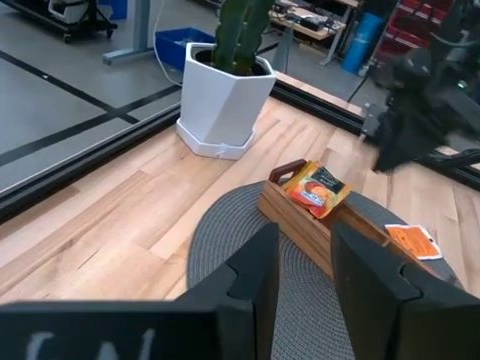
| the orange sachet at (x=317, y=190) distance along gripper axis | 12 inches |
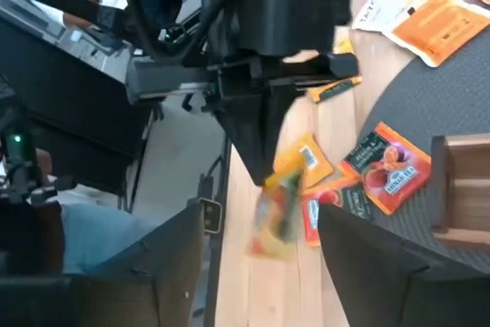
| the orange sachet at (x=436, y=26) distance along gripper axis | 9 inches |
